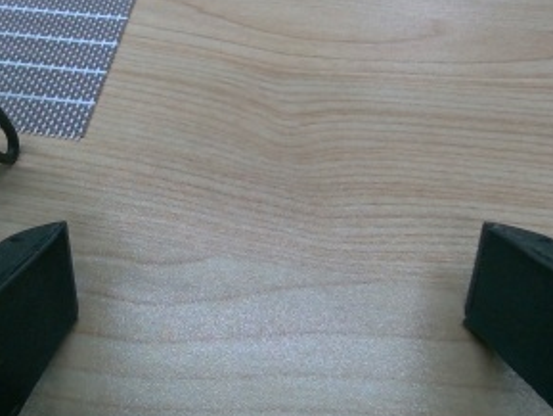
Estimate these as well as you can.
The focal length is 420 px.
Euclidean distance the spot at pixel (x=138, y=290) to the spot at pixel (x=167, y=110) (inches)	2.2
farther target (the spot at pixel (x=138, y=290), the spot at pixel (x=167, y=110))	spot at pixel (x=167, y=110)
the spot at pixel (x=439, y=315) vs the spot at pixel (x=125, y=45) nearer camera	spot at pixel (x=439, y=315)
straight-line distance the spot at pixel (x=439, y=315) to the spot at pixel (x=492, y=301) (inches)	0.8
the spot at pixel (x=276, y=215) depth value (inches)	4.3
camera-to-spot at pixel (x=238, y=411) distance (inches)	3.4
the spot at pixel (x=492, y=301) z distance from camera (inches)	3.3
spatial distance the spot at pixel (x=125, y=45) to the spot at pixel (x=238, y=411) (inches)	4.5
